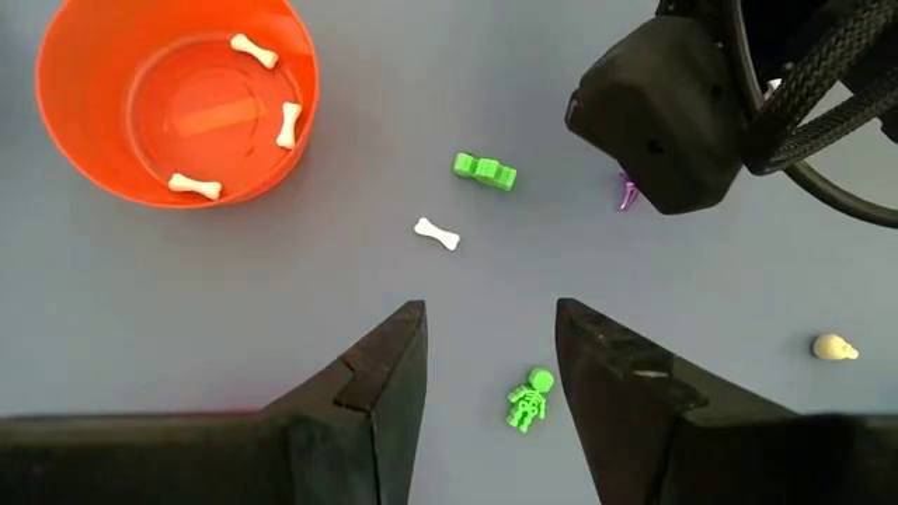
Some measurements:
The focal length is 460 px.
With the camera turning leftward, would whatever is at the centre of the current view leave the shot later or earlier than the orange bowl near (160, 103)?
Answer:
Earlier
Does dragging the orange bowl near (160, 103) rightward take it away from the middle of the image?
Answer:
No
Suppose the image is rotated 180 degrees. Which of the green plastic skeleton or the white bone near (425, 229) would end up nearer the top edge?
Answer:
The green plastic skeleton
